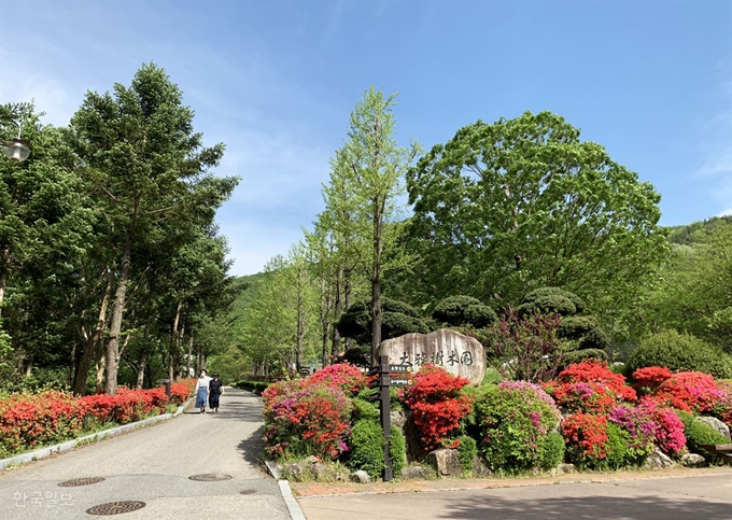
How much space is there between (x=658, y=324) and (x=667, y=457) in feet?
52.5

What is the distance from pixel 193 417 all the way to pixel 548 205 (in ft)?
59.6

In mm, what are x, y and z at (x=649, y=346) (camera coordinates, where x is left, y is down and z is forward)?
(-10206, 3099, 16781)

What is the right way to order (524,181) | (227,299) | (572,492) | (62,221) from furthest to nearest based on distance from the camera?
(227,299) > (524,181) > (62,221) > (572,492)

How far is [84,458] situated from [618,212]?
866 inches

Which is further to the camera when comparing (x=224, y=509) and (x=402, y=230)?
(x=402, y=230)

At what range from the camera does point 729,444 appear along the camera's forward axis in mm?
10805

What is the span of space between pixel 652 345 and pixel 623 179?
9381 mm

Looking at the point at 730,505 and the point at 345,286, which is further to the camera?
the point at 345,286

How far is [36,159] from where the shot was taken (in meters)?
15.1

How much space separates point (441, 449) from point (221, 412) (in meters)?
14.0

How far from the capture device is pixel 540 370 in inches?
593

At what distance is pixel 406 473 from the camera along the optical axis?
9.11 m

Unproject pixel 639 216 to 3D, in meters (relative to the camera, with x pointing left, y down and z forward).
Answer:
(-12.90, -2.03, 21.95)

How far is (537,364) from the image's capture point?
15.5 metres

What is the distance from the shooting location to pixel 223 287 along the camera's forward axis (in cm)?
3306

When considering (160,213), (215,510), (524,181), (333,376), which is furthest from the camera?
(524,181)

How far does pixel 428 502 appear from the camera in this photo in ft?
23.9

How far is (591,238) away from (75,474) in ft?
69.4

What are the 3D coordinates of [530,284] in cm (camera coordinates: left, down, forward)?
(-777, 117, 2206)

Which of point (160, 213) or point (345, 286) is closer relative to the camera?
point (160, 213)

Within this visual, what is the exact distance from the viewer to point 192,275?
24547 mm

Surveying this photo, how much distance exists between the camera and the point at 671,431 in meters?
11.0
